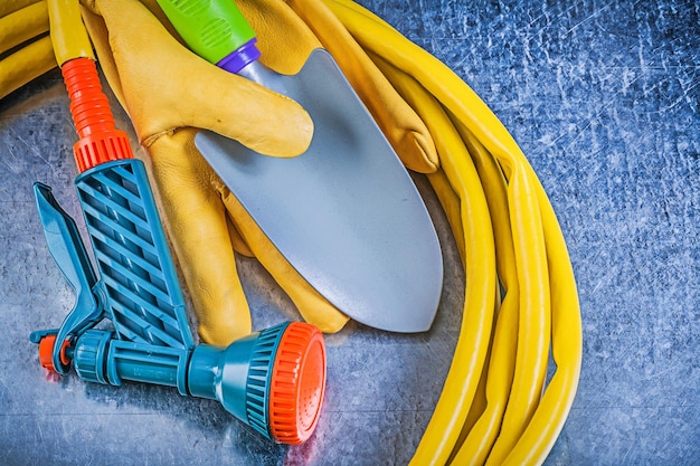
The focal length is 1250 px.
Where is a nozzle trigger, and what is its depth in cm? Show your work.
Location: (72, 272)
Opposite edges: (45, 184), (67, 370)
Size in the image = √((67 - 45)² + (370 - 184)²) = 187 px
Physical size ≈ 8.4 cm
Depth = focal length · physical size / size in the image = 1250 · 8.4 / 187 = 56.1 cm
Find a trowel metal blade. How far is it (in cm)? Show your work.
Location: (340, 205)
Opposite edges: (248, 66), (423, 330)
Size in the image = √((423 - 248)² + (330 - 66)²) = 317 px
Physical size ≈ 14.5 cm
Depth = focal length · physical size / size in the image = 1250 · 14.5 / 317 = 57.2 cm
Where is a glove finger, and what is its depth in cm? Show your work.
Location: (199, 238)
Opposite edges: (170, 138), (230, 341)
Size in the image = √((230 - 170)² + (341 - 138)²) = 212 px
Physical size ≈ 9.6 cm
Depth = focal length · physical size / size in the image = 1250 · 9.6 / 212 = 56.6 cm
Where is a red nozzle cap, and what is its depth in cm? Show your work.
Location: (298, 383)
Opposite edges: (290, 444), (305, 323)
Size in the image = √((305 - 290)² + (444 - 323)²) = 122 px
Physical size ≈ 5.2 cm
Depth = focal length · physical size / size in the image = 1250 · 5.2 / 122 = 53.3 cm
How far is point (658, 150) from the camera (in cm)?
60.5
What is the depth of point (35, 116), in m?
0.606
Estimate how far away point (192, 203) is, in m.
0.569
